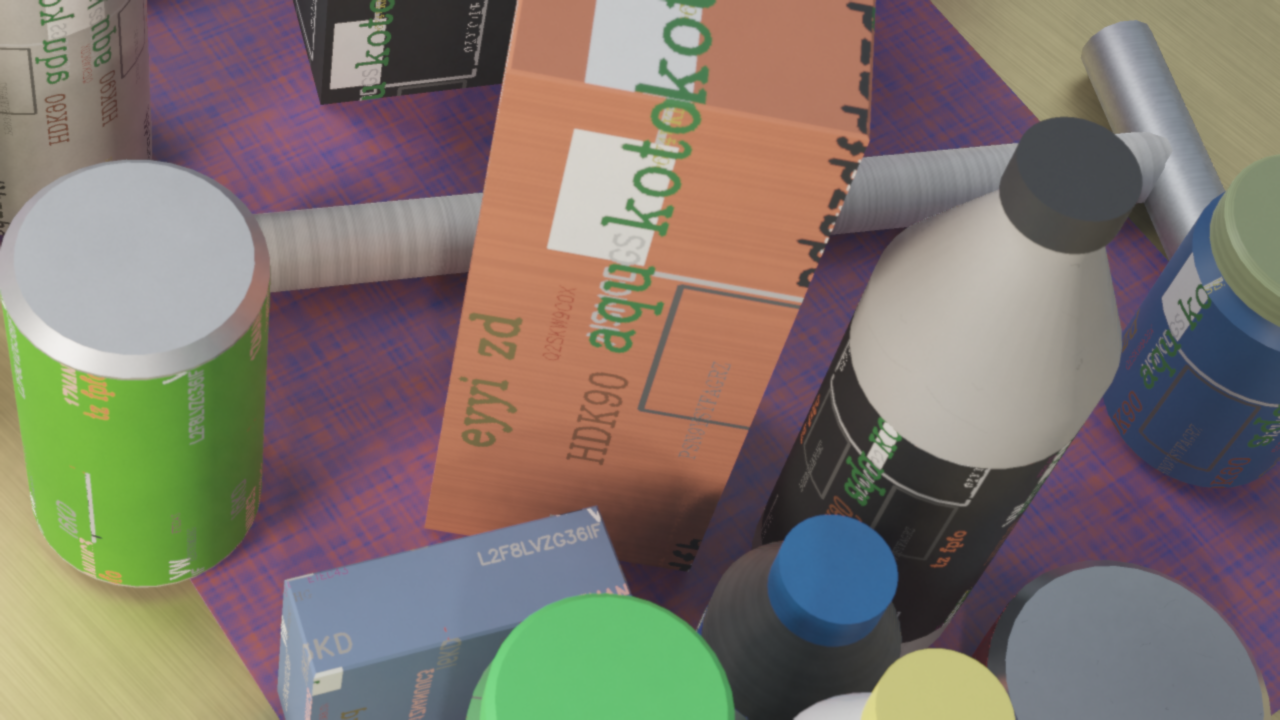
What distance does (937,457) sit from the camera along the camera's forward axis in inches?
21.00

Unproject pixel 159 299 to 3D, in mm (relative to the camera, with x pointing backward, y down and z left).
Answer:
(-518, -15, 118)

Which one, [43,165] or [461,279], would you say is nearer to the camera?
[43,165]

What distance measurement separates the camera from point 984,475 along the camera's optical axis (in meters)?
0.537

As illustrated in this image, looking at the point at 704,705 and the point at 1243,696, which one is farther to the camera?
the point at 1243,696

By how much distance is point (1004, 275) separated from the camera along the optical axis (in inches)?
19.62

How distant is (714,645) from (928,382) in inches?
3.50

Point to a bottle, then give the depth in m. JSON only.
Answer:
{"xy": [805, 619], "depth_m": 0.517}

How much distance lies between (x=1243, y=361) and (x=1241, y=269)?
31 mm

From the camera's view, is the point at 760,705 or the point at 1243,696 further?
the point at 1243,696

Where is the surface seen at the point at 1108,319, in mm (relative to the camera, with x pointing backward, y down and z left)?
(-518, -10, -115)

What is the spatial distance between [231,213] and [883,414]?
173 millimetres

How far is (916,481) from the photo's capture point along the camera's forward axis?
54.5cm

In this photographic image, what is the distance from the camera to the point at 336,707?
1.797 feet

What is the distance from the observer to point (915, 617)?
60.8 centimetres

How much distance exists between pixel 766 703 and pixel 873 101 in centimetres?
28.8

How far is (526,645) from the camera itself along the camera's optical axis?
481 millimetres

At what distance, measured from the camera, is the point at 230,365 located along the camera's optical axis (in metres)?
0.527
